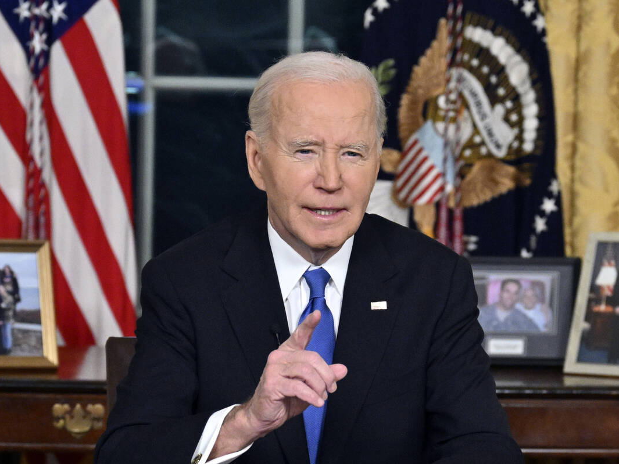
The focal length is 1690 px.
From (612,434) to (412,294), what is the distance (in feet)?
5.36

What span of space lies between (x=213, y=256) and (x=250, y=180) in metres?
3.15

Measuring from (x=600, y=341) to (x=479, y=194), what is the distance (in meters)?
1.04

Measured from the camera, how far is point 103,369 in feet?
18.1

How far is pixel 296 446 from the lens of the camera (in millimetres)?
3496

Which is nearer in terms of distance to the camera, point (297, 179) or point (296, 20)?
point (297, 179)

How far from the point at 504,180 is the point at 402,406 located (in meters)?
2.91

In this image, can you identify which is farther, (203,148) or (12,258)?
(203,148)

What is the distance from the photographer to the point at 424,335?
3.74 metres

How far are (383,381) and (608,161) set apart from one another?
299 cm

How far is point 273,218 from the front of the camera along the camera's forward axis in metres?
3.89

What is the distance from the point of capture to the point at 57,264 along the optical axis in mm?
6487

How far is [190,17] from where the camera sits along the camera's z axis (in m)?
6.90

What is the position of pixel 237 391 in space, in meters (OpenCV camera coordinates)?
(-0.15, 0.34, 3.58)

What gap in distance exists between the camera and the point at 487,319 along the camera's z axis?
5886mm

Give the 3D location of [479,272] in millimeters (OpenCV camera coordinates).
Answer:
(598, 143, 5952)

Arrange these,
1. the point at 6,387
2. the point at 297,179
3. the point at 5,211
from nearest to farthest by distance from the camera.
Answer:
the point at 297,179
the point at 6,387
the point at 5,211

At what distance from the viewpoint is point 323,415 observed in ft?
12.0

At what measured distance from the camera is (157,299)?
146 inches

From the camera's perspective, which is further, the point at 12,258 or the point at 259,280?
the point at 12,258

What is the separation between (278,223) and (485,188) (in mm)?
2713

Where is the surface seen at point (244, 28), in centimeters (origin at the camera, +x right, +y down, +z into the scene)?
(-27, -83, 692)

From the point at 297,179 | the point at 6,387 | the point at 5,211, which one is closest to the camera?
the point at 297,179
